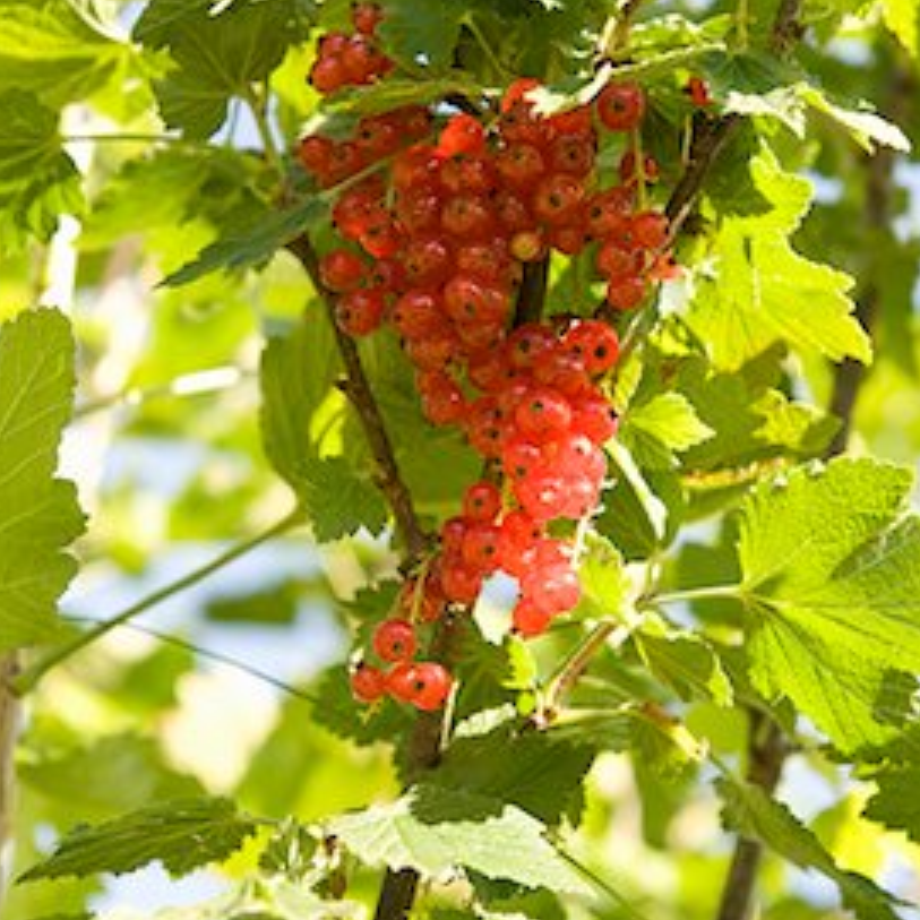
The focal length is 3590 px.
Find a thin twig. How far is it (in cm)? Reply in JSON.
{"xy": [368, 415], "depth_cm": 68.1}
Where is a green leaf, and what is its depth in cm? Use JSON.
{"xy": [456, 840], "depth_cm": 60.7}
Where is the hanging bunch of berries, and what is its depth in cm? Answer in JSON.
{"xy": [463, 317], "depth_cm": 65.6}
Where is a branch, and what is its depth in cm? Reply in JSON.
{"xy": [738, 894], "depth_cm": 86.2}
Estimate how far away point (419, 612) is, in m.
0.659
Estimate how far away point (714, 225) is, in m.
0.692
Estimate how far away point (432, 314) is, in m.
0.663
